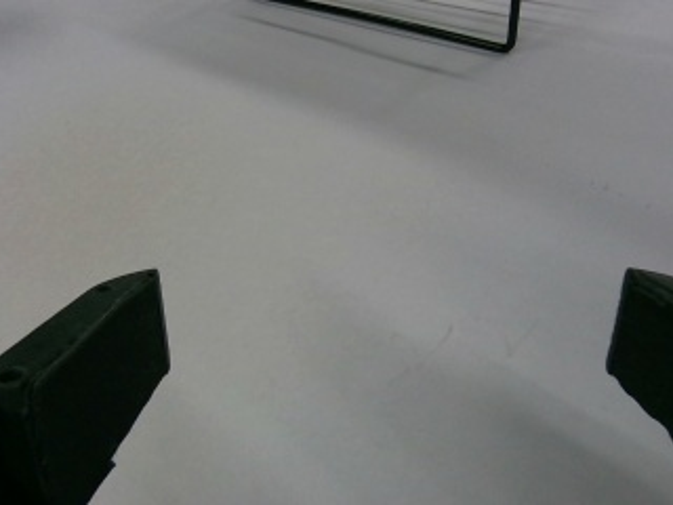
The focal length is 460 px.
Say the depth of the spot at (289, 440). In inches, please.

5.2 inches

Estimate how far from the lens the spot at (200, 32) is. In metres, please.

0.307 metres

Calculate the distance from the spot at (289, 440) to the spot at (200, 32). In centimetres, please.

27.8 centimetres

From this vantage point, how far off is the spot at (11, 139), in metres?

0.271 metres

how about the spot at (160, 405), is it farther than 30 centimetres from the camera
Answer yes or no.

No

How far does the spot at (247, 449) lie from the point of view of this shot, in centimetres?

13.4 centimetres

